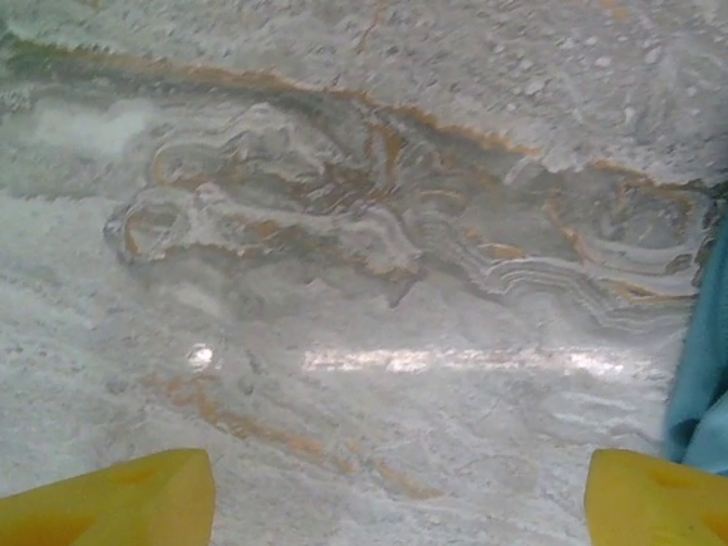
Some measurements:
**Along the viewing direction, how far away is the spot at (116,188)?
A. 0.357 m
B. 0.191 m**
B

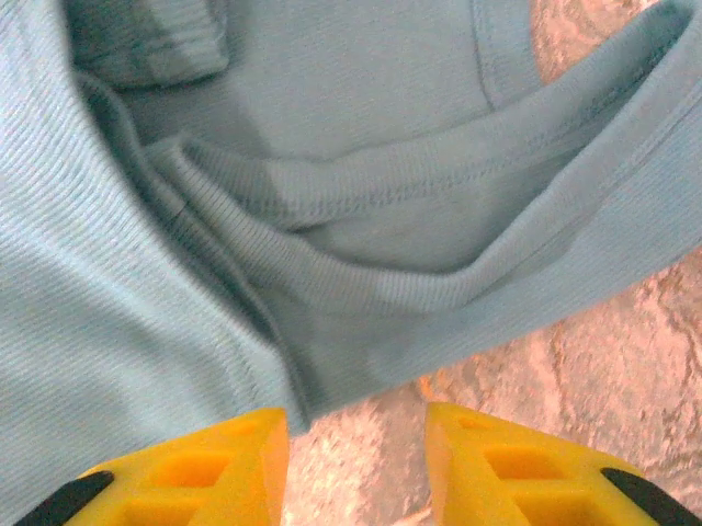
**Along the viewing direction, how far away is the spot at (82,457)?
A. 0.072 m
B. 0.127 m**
B

